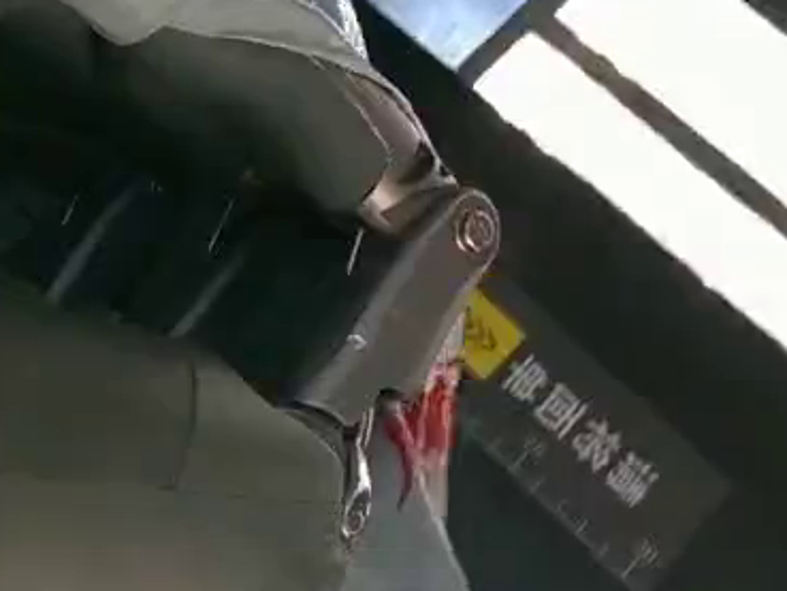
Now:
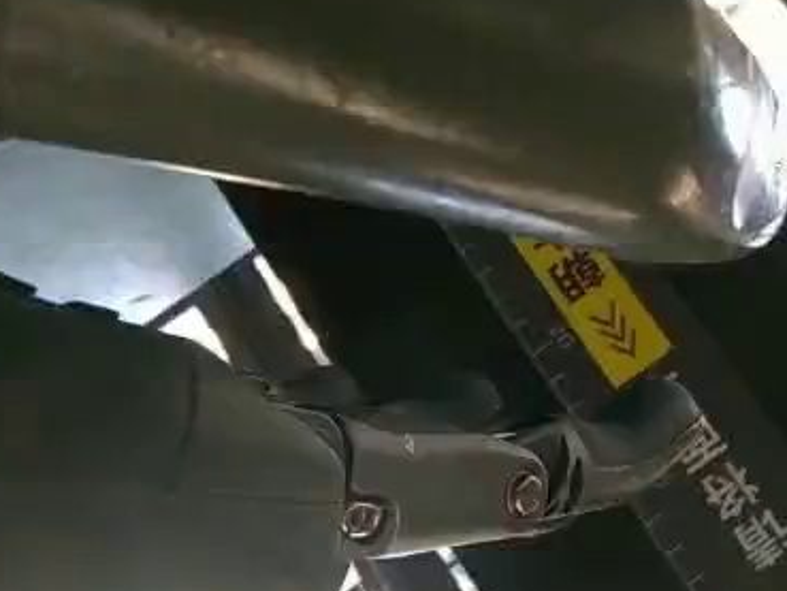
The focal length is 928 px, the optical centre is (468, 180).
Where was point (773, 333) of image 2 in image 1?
[604, 307]
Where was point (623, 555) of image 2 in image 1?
[517, 523]
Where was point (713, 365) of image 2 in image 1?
[561, 344]
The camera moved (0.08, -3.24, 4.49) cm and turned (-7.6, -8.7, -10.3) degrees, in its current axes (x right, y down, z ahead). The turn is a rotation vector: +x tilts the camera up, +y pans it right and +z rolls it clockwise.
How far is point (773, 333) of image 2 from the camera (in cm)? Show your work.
Same point in image 1: (604, 307)
Lens distortion: small
Without the rotation = (604, 307) rotated by (7.6, 8.7, 10.3) degrees = (735, 221)
Shift in y = 221 - 333 = -112 px
Pixels from centre = 221 - 180 = 41 px
Depth = (focal length * move down - pixels from centre * move ahead) / shift = (928 * (-3.24) - 41 * 4.49) / (-112) = (-3006.72 - 184.09) / (-112) = -3190.81 / (-112) = 28.5 cm
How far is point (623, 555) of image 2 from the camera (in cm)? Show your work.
Same point in image 1: (517, 523)
Lens distortion: small
Without the rotation = (517, 523) rotated by (7.6, 8.7, 10.3) degrees = (605, 409)
Shift in y = 409 - 555 = -146 px
Pixels from centre = 409 - 180 = 229 px
Depth = (focal length * move down - pixels from centre * move ahead) / shift = (928 * (-3.24) - 229 * 4.49) / (-146) = (-3006.72 - 1028.21) / (-146) = -4034.93 / (-146) = 27.6 cm
